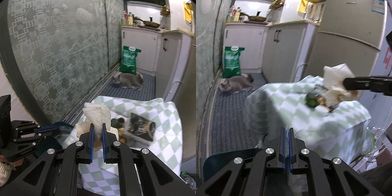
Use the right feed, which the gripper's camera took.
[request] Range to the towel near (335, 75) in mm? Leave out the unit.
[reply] 143
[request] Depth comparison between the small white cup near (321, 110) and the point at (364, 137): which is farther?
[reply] point at (364, 137)
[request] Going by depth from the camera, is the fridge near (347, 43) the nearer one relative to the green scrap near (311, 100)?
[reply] no
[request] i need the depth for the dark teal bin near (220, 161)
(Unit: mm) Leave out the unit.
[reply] 203
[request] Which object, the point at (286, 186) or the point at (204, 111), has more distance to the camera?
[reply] point at (204, 111)
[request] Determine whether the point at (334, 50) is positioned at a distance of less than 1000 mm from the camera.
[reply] yes
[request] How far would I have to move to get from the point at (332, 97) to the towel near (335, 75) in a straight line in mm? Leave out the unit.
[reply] 34
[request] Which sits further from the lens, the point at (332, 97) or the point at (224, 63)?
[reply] point at (224, 63)
